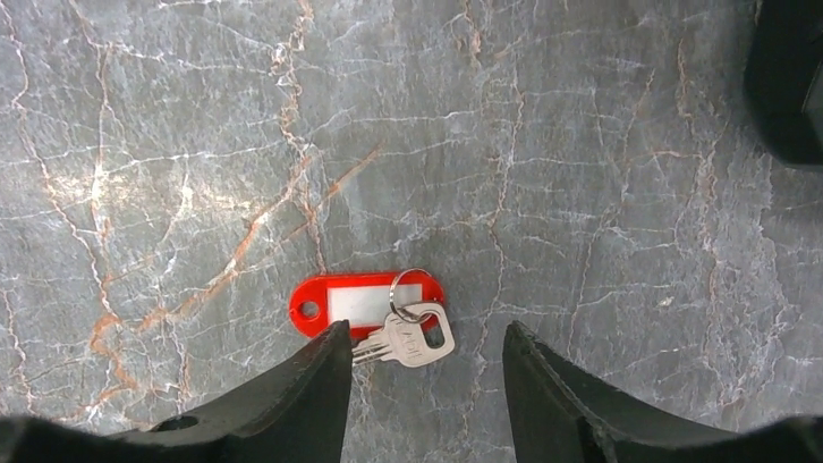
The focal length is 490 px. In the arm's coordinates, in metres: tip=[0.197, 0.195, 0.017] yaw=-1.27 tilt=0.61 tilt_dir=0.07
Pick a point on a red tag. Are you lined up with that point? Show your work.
Red tag: pixel (332, 297)
Where the gripper would land if lowered vertically: (422, 318)
Error right in the picture ≈ -0.028 m
Error up in the picture ≈ 0.009 m
Picture right, in the arm's axes = (cos(yaw), sin(yaw)) = (cos(-1.27), sin(-1.27)) = (0.296, -0.955)
Picture up, in the arm's axes = (-sin(yaw), cos(yaw)) = (0.955, 0.296)
Move = error right * picture right + error up * picture up = -0.028 * (0.296, -0.955) + 0.009 * (0.955, 0.296) = (0.000, 0.029) m
New position = tip + move = (0.197, 0.195) + (0.000, 0.029) = (0.197, 0.224) m
Distance to move = sqrt(0.000^2 + 0.029^2) = 0.029 m
Lined up (within 0.02 m)? 0.029 >= 0.02, so no
